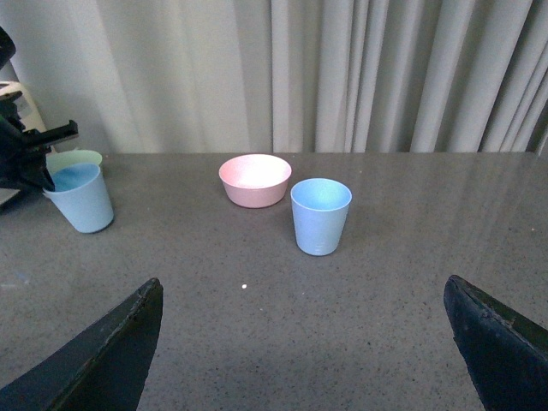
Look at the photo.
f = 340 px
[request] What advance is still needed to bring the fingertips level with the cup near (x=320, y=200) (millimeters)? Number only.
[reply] 346
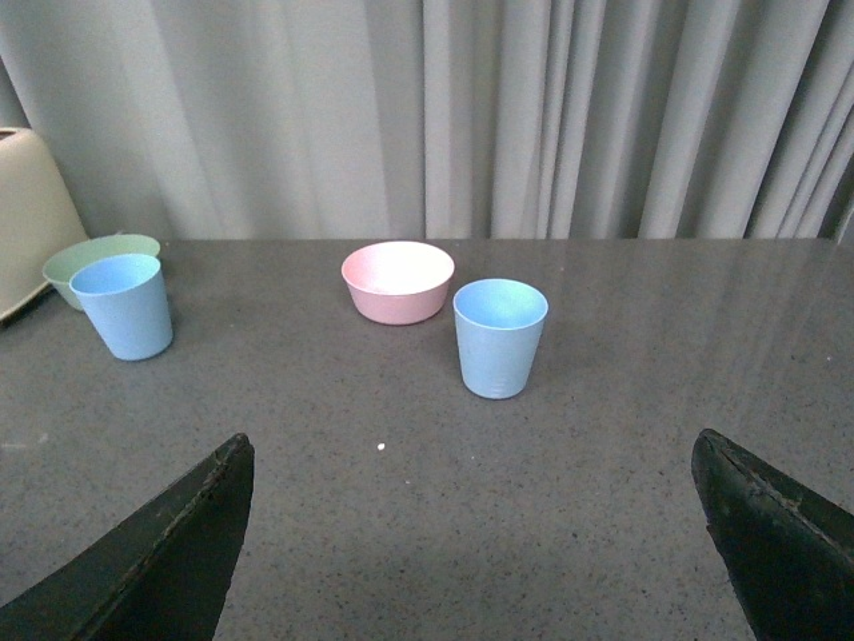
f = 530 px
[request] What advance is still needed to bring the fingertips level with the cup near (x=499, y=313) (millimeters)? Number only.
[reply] 347
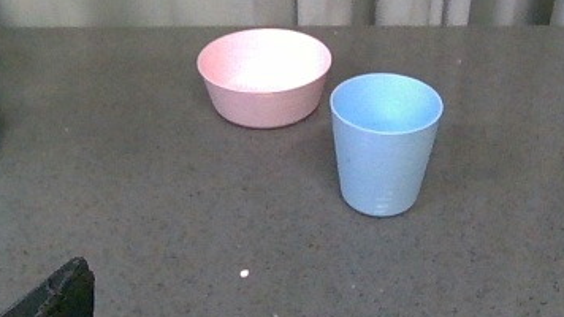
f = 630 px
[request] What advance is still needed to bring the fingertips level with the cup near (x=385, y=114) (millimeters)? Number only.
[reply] 346
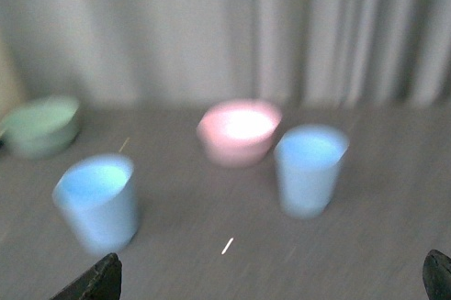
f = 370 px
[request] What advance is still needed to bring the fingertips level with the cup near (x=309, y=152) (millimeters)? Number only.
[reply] 323
